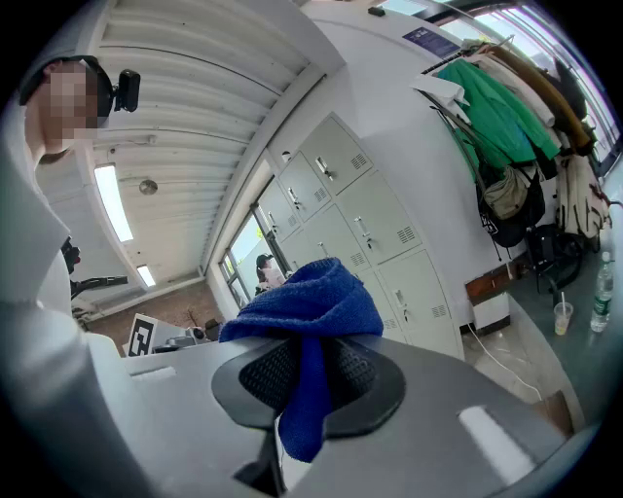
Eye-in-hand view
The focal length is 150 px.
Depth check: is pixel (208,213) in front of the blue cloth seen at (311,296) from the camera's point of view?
no

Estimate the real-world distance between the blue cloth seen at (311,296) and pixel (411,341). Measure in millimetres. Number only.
1017

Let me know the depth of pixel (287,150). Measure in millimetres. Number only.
1445

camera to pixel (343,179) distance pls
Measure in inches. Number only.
30.2

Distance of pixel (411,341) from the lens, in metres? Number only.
0.707

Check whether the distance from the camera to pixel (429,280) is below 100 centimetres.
yes

